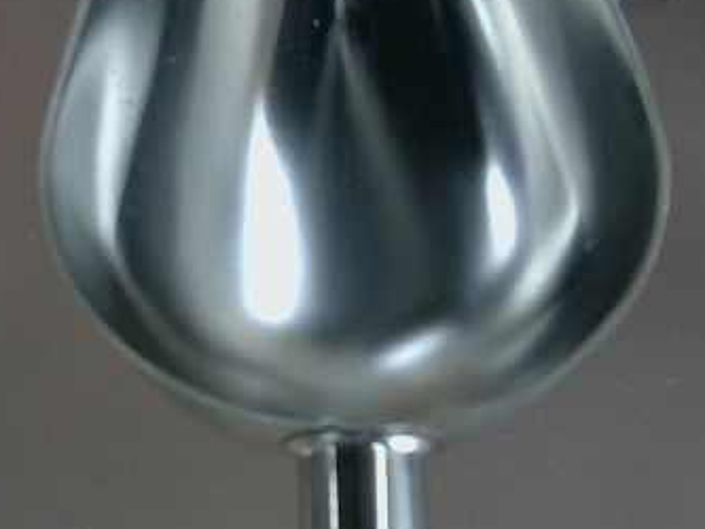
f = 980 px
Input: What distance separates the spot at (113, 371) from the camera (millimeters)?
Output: 410
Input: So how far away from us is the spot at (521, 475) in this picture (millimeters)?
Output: 393
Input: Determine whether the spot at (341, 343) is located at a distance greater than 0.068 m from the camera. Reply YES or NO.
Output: YES
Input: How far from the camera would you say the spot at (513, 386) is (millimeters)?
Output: 139
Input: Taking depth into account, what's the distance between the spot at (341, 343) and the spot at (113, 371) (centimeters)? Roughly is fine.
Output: 29
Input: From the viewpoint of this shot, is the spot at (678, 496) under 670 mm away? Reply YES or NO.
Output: YES
